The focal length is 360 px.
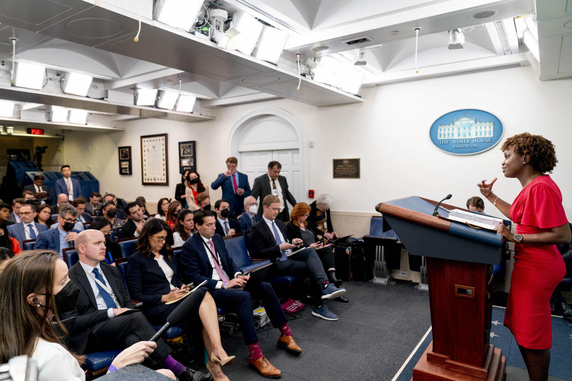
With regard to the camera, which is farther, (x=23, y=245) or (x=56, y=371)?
(x=23, y=245)

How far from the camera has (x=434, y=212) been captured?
2.02 metres

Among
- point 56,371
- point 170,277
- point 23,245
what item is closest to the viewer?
point 56,371

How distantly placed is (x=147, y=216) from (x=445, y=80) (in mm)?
4821

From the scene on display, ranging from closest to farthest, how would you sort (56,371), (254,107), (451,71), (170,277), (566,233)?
(56,371) < (566,233) < (170,277) < (451,71) < (254,107)

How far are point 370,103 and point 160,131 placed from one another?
17.2 feet

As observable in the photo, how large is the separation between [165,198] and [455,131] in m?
4.25

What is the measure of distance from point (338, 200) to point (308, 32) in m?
3.09

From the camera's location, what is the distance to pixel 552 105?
175 inches

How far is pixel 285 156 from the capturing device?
22.6 feet

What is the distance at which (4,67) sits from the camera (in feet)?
14.7

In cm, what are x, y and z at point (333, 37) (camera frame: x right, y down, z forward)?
(48, -152, 356)

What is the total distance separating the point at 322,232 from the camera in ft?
18.2

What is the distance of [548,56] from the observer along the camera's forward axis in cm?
348

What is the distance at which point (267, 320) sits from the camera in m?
3.81

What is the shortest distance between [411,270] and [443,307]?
345cm

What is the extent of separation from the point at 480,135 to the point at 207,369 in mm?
4451

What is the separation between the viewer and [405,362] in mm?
2980

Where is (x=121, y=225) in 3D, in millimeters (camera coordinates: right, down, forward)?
(-2339, 495, 5086)

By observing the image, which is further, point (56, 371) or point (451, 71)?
point (451, 71)

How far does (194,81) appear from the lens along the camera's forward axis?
5.81 meters

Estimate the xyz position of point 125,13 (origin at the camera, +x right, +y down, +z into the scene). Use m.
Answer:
(-1.11, -1.22, 2.46)
